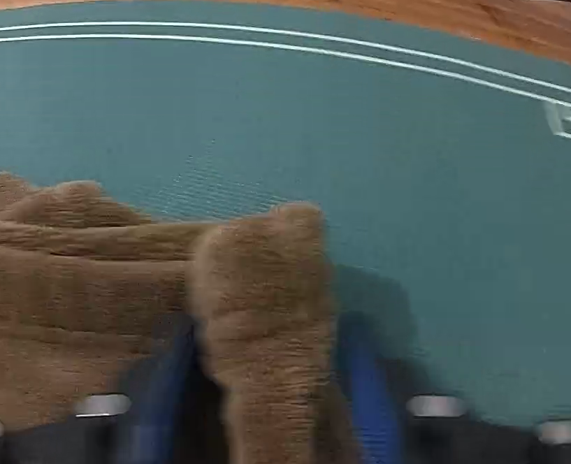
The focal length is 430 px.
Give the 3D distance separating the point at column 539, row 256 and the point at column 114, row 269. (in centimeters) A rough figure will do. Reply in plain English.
Taking depth into account, the point at column 539, row 256 and the point at column 114, row 269 are 15 centimeters apart.

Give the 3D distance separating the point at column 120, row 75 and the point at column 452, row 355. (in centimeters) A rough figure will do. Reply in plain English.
Taking depth into account, the point at column 120, row 75 and the point at column 452, row 355 are 19 centimeters apart.

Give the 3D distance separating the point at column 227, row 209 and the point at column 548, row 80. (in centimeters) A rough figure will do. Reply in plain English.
Taking depth into account, the point at column 227, row 209 and the point at column 548, row 80 are 19 centimeters apart.

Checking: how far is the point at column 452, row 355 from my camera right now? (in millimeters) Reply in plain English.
The camera is separated from the point at column 452, row 355 by 127 millimeters.

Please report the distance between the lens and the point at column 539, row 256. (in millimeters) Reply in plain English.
The depth of the point at column 539, row 256 is 145 millimeters.

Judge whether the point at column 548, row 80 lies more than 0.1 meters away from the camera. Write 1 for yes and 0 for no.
1

